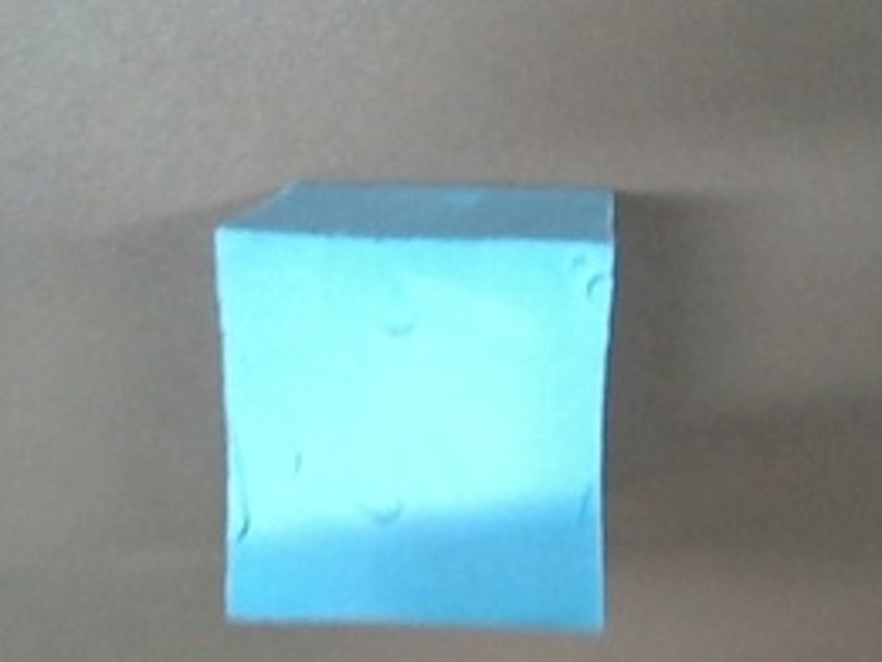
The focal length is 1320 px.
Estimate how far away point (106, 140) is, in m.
0.242
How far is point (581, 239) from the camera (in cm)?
18.4
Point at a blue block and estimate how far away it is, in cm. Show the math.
Position in the image: (418, 331)
Edges: (225, 402), (602, 409)
Span in pixels = sqrt((602 - 225)**2 + (409 - 402)**2) = 377 px
Actual span ~ 5.2 cm
Depth = focal length * actual span / span in pixels = 1320 * 5.2 / 377 = 18.2 cm
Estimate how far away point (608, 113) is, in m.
0.238
